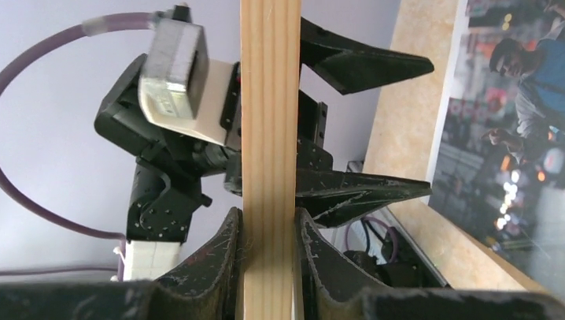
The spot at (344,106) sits 71.9 cm from the camera.
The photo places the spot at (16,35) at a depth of 52.9 cm.
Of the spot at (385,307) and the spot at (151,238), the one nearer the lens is the spot at (385,307).
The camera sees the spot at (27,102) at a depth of 57.6 cm.
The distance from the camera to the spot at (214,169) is 29.3 cm.
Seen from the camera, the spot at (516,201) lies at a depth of 37.4 cm.
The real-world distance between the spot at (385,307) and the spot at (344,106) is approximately 70.9 cm.
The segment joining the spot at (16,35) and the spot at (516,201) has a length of 73.6 cm.
